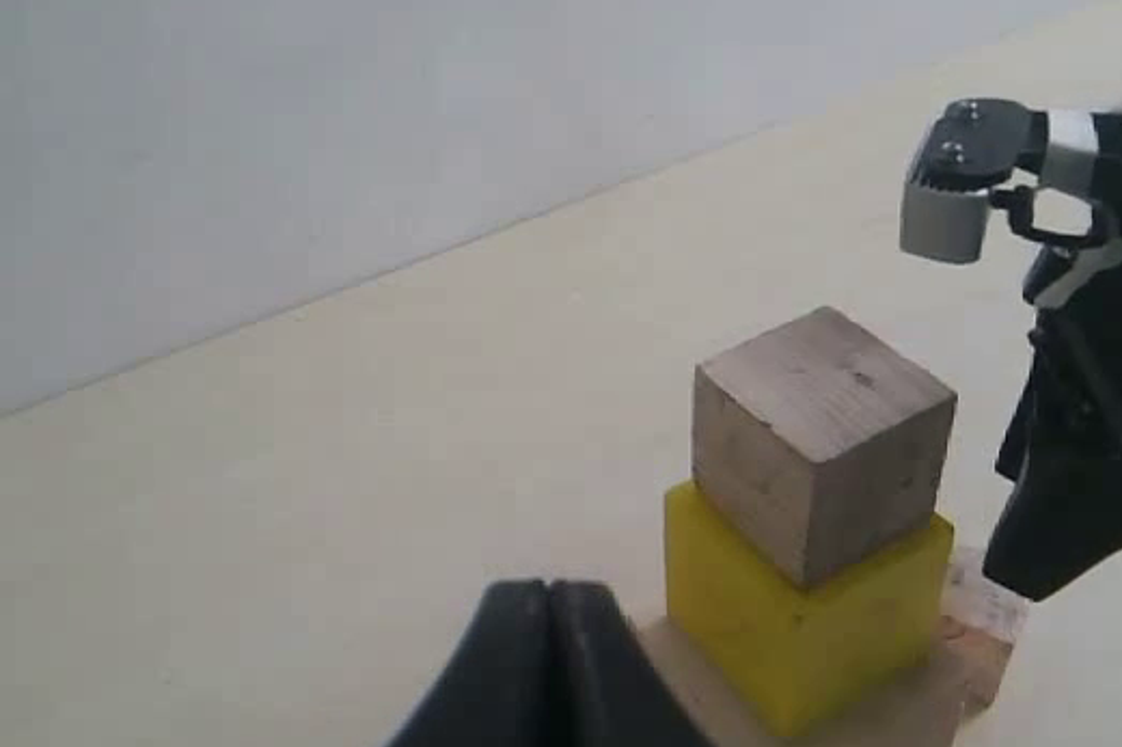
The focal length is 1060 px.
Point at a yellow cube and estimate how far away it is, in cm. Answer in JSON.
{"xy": [801, 653], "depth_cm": 30.1}
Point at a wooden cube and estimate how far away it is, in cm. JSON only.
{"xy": [821, 430], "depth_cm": 27.4}
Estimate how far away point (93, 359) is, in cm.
63.2
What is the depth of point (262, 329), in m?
0.666
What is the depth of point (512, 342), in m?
0.634
